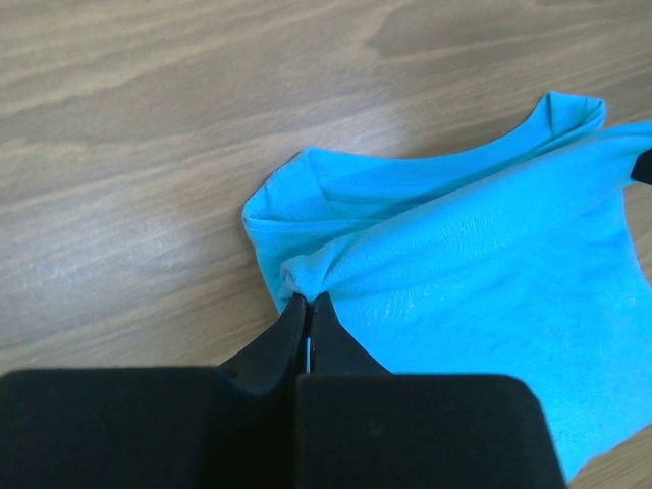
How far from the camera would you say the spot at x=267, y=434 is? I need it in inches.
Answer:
2.0 inches
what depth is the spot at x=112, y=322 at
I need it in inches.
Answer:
7.0 inches
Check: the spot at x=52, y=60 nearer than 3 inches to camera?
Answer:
nope
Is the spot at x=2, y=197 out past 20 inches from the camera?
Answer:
nope
